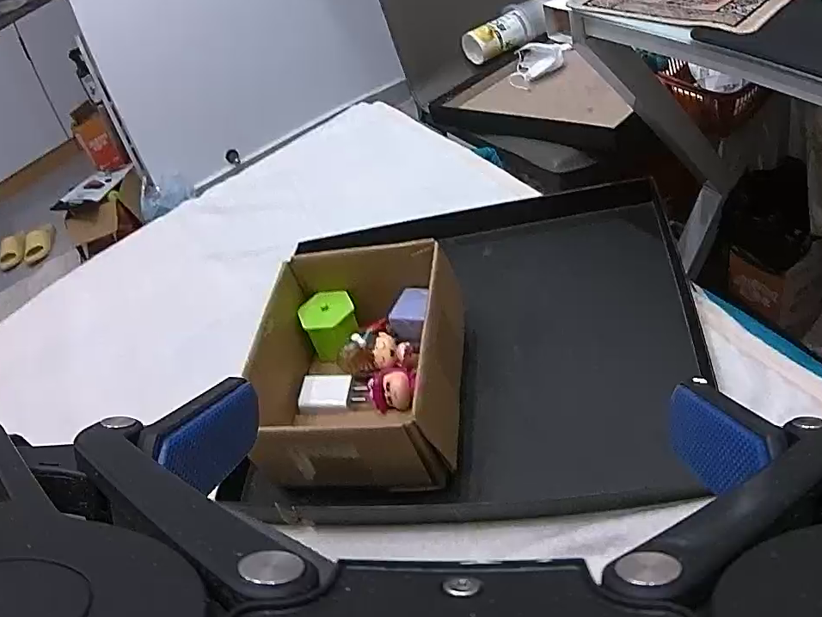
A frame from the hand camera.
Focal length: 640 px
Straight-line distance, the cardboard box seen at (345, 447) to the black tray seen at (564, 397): 19.9 centimetres.
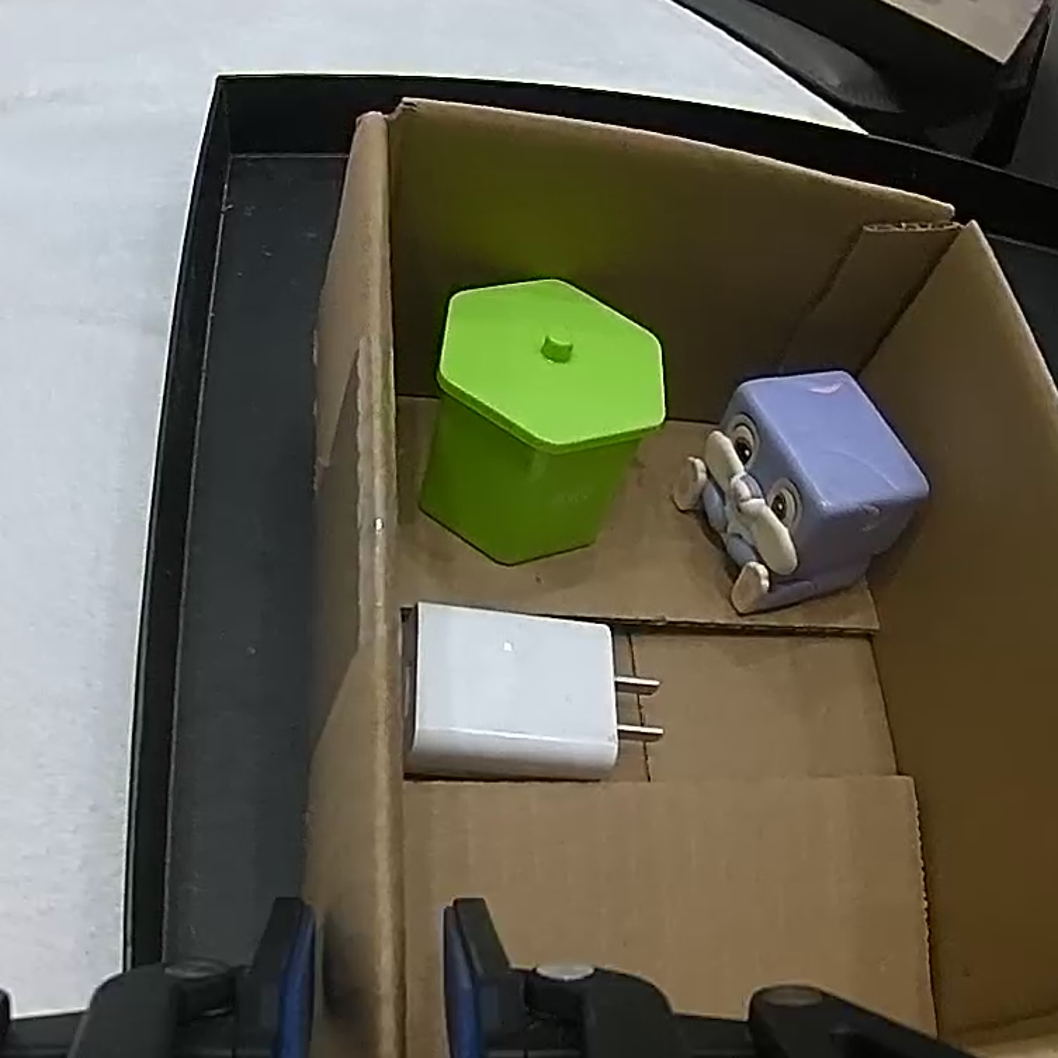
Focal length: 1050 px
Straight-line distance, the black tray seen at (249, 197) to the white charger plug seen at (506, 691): 21.4 centimetres.
